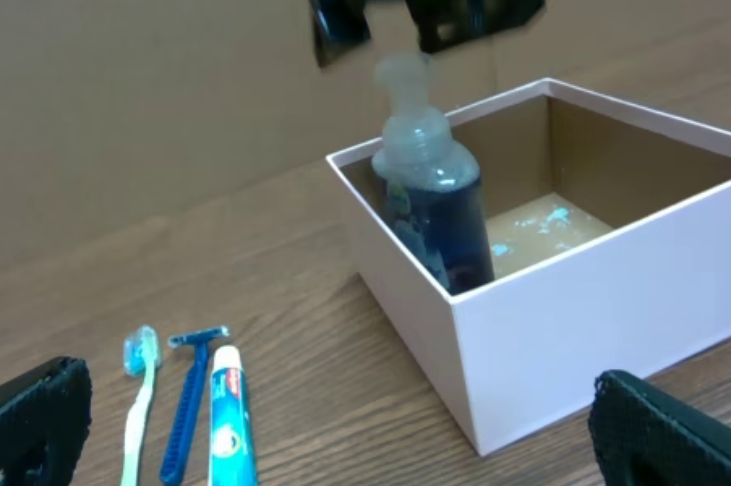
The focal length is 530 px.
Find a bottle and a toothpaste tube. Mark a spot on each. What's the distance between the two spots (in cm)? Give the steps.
Bottle: at (425, 167), depth ~ 29.1 cm
Toothpaste tube: at (230, 468), depth ~ 27.0 cm
Gap across the image ~ 18.8 cm
Depth gap = 29.1 - 27.0 = 2.1 cm
Straight-line distance = sqrt(gap across the image**2 + depth gap**2) = sqrt(18.8**2 + 2.1**2) = 18.9 cm
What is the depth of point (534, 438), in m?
0.262
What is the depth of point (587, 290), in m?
0.234
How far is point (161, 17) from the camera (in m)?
0.525
